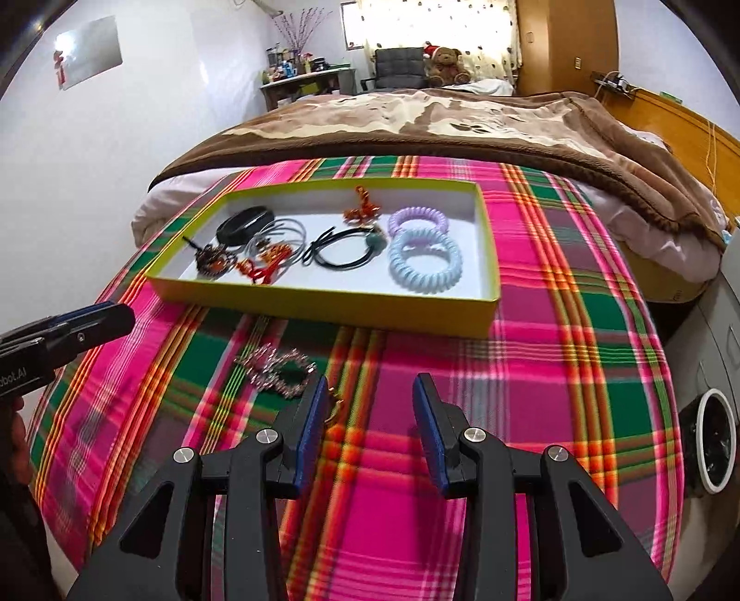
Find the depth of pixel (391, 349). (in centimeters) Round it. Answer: Roughly 16 cm from the viewpoint.
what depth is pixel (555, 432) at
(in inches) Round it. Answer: 5 in.
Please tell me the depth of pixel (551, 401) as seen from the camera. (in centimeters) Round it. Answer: That's 13 cm.
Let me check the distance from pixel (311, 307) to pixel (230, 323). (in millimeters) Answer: That's roughly 72 mm.
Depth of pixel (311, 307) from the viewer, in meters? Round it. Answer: Depth: 0.17 m.
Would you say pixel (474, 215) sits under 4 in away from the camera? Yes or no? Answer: no
